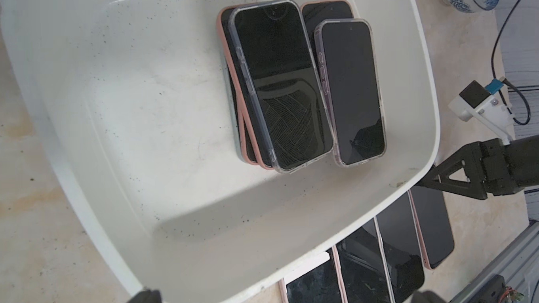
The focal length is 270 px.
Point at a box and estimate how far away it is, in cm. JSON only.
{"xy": [23, 60], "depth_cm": 14.4}
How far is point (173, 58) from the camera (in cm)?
24.9
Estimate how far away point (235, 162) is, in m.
0.28
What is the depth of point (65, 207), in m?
0.21
